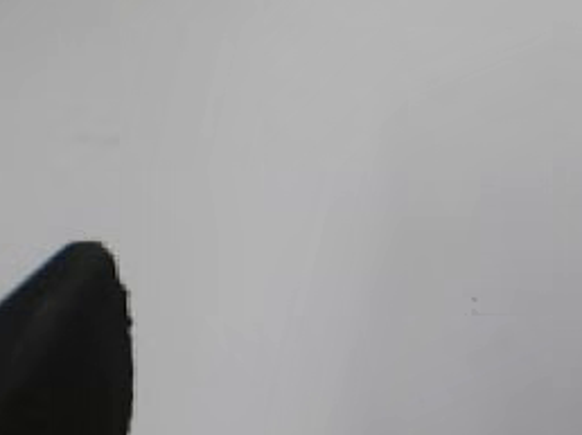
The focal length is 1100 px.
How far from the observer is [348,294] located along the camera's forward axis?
35.3cm

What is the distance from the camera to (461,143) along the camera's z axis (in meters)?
0.37

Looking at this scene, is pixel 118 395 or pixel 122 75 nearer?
pixel 118 395

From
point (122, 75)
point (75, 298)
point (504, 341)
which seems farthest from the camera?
point (122, 75)

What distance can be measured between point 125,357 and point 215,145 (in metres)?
0.26

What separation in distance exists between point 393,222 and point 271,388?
0.216 ft

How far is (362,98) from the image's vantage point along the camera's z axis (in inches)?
15.11

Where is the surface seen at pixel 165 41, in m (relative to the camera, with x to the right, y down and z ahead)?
(-0.045, -0.063, 0.400)

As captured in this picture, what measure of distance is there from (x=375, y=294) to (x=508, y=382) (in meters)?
0.05

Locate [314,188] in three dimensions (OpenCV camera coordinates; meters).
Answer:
(0.008, -0.010, 0.370)

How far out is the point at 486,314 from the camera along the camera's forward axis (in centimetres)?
34.6

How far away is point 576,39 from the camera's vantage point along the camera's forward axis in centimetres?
38.8

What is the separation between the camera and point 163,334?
351 mm

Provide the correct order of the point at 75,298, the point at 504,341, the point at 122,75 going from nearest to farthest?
the point at 75,298
the point at 504,341
the point at 122,75

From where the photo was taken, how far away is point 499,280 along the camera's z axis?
0.35 meters

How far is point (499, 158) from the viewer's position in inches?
14.53

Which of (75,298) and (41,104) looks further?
(41,104)

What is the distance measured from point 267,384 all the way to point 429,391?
1.91 inches

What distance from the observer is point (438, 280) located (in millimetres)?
352

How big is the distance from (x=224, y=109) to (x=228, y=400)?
0.10 meters

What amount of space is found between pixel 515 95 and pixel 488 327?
8.6 cm

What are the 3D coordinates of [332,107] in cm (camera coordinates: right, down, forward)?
(1.4, -3.8, 38.3)
